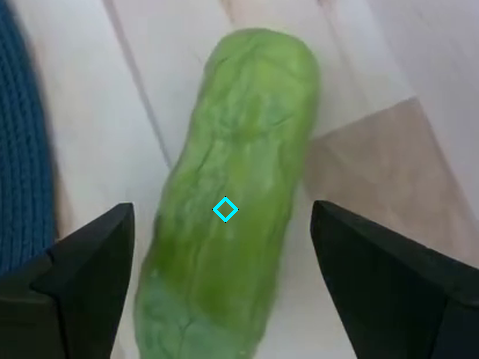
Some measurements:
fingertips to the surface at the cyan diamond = 9 mm.
